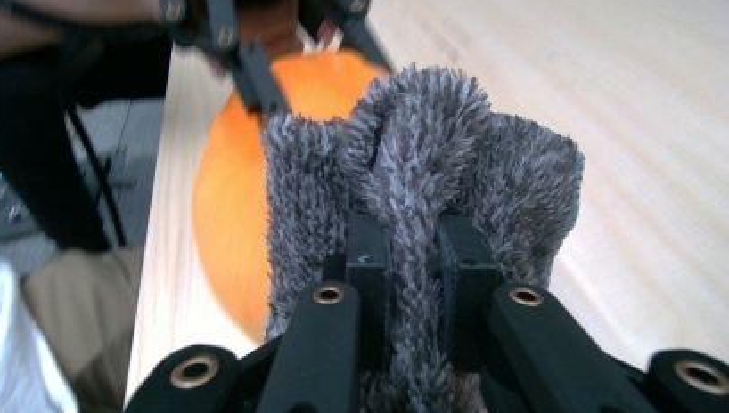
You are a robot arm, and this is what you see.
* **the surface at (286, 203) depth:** 8.8 centimeters
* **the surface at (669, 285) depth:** 19.4 centimeters
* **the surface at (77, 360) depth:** 27.2 centimeters
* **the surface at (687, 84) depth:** 30.9 centimeters
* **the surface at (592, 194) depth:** 23.7 centimeters
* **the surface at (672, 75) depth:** 31.9 centimeters
